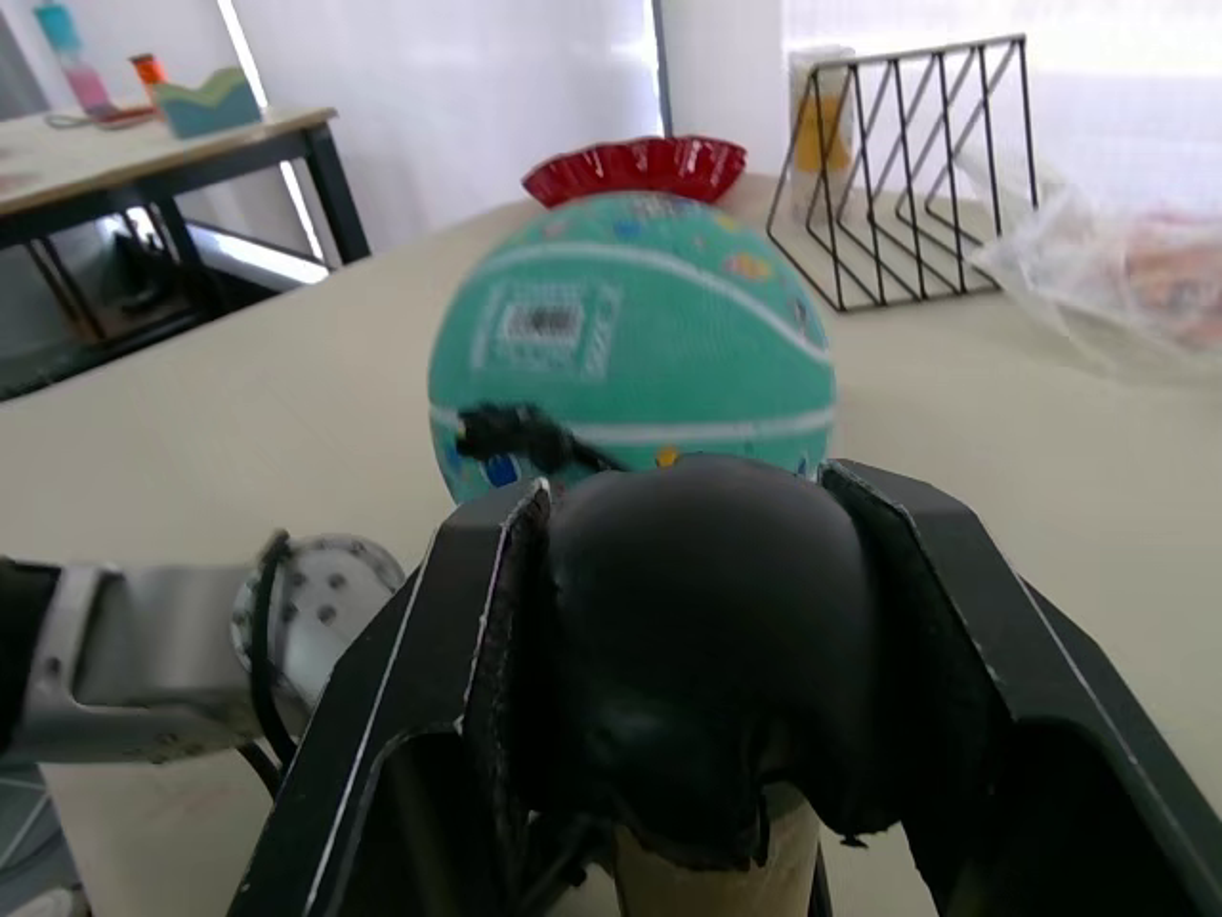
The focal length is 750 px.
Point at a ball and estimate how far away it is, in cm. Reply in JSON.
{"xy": [638, 316], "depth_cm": 25.0}
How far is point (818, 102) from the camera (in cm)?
61.8
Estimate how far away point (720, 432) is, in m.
0.253
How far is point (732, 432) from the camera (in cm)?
25.4
